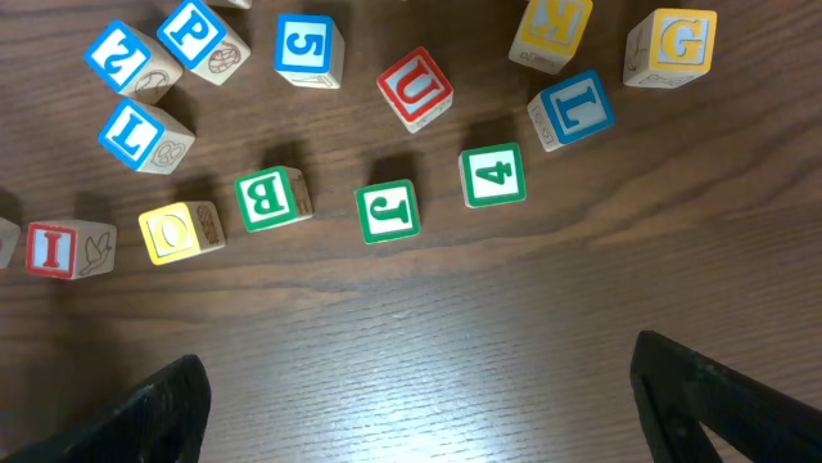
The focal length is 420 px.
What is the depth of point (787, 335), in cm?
23.9
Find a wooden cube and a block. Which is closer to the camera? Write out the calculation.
Wooden cube: at (181, 226), depth: about 22.9 cm
Block: at (669, 49), depth: about 20.6 cm
Compare the depths: 20.6 < 22.9
Closer to the camera: block
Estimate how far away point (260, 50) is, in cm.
25.0
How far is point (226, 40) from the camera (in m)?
0.224
